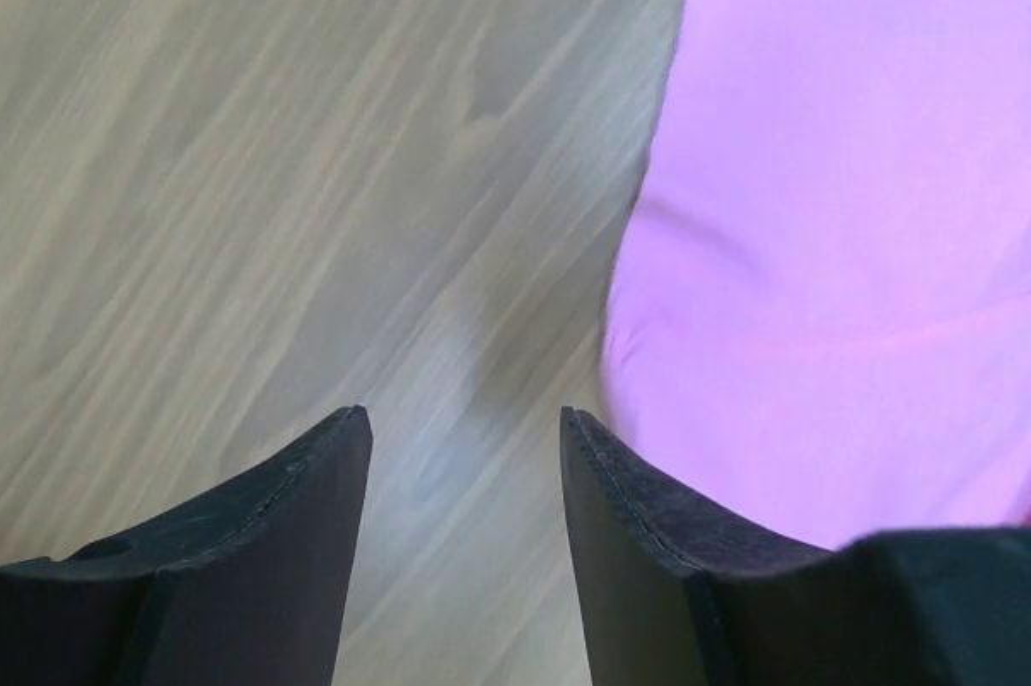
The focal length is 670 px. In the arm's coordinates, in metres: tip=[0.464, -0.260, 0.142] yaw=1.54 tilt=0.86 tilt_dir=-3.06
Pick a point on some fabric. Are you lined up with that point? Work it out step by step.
Fabric: pixel (816, 354)
Going straight down, the gripper lands at: (514, 375)
Offset right in the image ≈ 0.116 m
Offset up in the image ≈ 0.009 m
Image right, in the arm's axes = (cos(yaw), sin(yaw)) = (cos(1.54), sin(1.54)) = (0.031, 1.000)
Image up, in the arm's axes = (-sin(yaw), cos(yaw)) = (-1.000, 0.031)
Move = offset right × image right + offset up × image up = 0.116 × (0.031, 1.000) + 0.009 × (-1.000, 0.031) = (-0.005, 0.116) m
Goal = tip + move = (0.464, -0.260) + (-0.005, 0.116) = (0.459, -0.144) m
Length of the move = √((-0.005)² + 0.116²) = 0.116 m
Lined up (within 0.02 m)? 0.116 ≥ 0.02, so no
